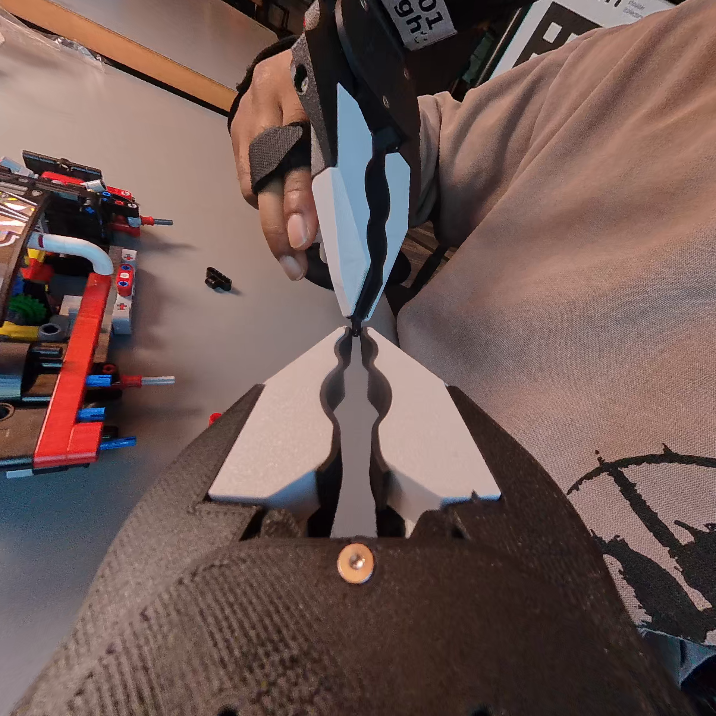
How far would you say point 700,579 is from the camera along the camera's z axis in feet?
0.45

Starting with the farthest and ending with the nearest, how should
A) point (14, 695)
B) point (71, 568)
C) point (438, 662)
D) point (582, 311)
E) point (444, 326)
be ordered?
point (444, 326), point (582, 311), point (71, 568), point (14, 695), point (438, 662)

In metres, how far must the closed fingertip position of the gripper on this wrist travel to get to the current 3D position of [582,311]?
0.14

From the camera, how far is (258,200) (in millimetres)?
176

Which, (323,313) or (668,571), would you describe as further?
(323,313)

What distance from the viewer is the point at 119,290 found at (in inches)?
7.43

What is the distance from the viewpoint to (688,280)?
0.526 feet

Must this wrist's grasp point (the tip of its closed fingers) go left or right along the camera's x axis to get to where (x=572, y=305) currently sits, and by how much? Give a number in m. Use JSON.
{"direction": "right", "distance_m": 0.135}

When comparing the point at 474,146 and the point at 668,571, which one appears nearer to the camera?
the point at 668,571

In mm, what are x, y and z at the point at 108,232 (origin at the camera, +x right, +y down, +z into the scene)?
(-181, -91, 218)

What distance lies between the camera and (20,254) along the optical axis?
12.4cm

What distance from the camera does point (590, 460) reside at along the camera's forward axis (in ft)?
0.55

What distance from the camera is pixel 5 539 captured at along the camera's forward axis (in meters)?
0.12

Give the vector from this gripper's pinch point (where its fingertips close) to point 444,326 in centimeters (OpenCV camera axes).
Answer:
(7.4, -1.3, 10.5)

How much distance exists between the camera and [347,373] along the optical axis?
25.2 cm

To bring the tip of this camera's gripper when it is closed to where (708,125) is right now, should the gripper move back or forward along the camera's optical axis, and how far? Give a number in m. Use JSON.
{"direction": "forward", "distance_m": 0.021}

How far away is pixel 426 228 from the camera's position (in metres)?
2.71

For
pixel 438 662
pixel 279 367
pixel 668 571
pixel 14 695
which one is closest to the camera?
pixel 438 662

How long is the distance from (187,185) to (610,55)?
0.40m

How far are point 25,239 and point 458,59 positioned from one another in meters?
1.22

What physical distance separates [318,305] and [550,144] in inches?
9.16

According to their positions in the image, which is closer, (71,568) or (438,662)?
(438,662)

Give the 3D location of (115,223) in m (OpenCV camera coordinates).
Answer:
(-0.185, -0.102, 0.230)

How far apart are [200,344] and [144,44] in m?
0.52

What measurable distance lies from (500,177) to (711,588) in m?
0.34

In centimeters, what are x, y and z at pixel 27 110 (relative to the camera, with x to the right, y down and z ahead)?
(-31.5, -23.6, 28.7)

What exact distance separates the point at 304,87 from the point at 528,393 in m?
0.21
